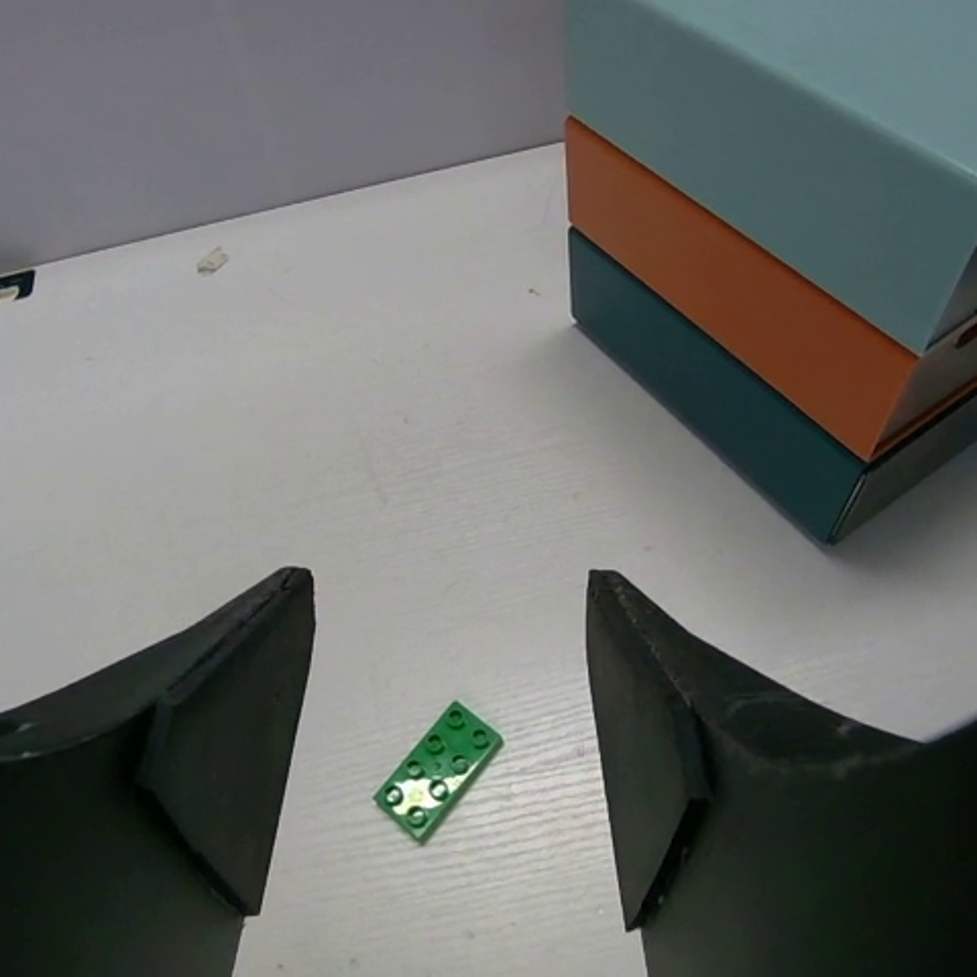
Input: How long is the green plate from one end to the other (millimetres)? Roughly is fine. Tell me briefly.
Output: Along its longest axis, the green plate measures 64 millimeters.
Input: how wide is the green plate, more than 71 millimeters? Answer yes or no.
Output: no
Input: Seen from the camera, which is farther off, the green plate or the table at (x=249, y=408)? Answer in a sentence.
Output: Between the green plate and the table, the greater distance from the camera belongs to the table.
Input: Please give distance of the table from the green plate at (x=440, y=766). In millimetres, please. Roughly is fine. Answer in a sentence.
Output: Going straight from the table to the green plate covers 288 millimeters.
